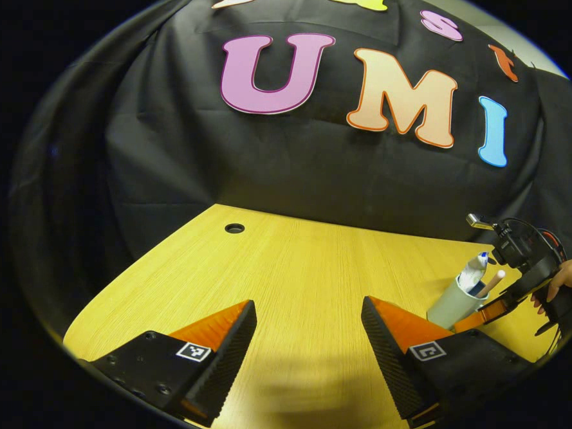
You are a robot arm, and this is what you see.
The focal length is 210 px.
[request] What's the distance to the point at 378,259 from the camera position in cm? A rough figure will do.
[reply] roughly 47 cm
[request] Distance of the point at 138,159 relative to the point at 244,324 in cm? A rough figure will do.
[reply] roughly 62 cm
[request] I'd like to know the distance between the point at 242,346 and the point at 159,134. Measure in cm. A rough figure will do.
[reply] roughly 63 cm
[request] The point at 219,281 vs the point at 244,324: how much deeper into the scene is the first in cm? A rough figure will do.
[reply] roughly 23 cm
[request] Is the point at 138,159 less than 70 cm out from the lens?
[reply] yes
[request] From where the camera sits, does the point at 281,103 lie nearer than the point at 242,346?
[reply] no
